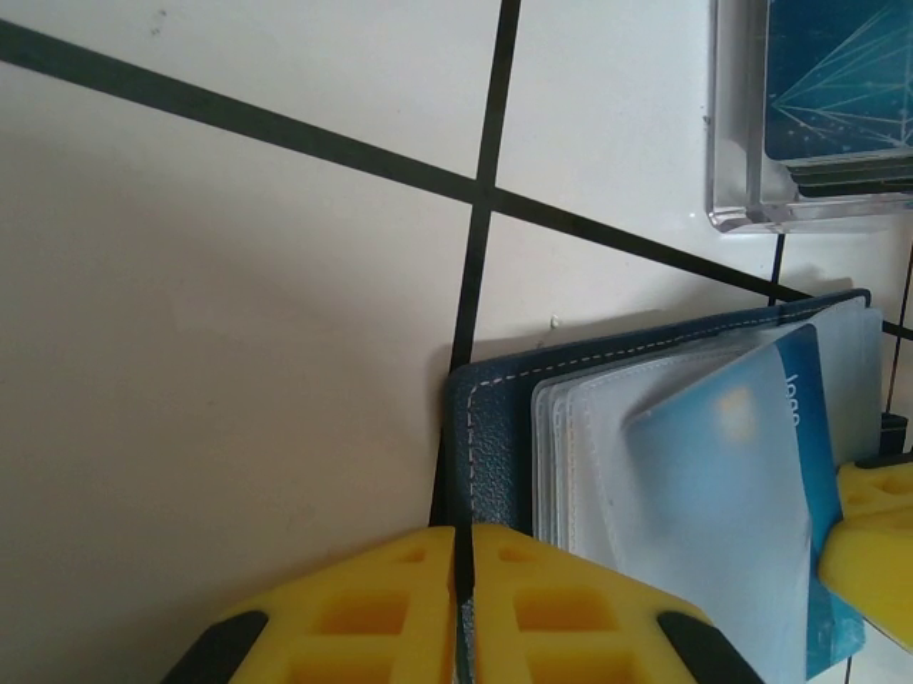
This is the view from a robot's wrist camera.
How far is the blue credit card at x=838, y=53 laterally from where the fingertips are in metres?
Answer:
Right by 0.076 m.
How far should I advance the hand so its fingertips are level with the blue credit card at x=838, y=53 in metres?
Answer:
0.060 m.
For pointing straight at the blue credit card at x=838, y=53, is the needed shift up or down in the camera frame?
Answer:
Up.
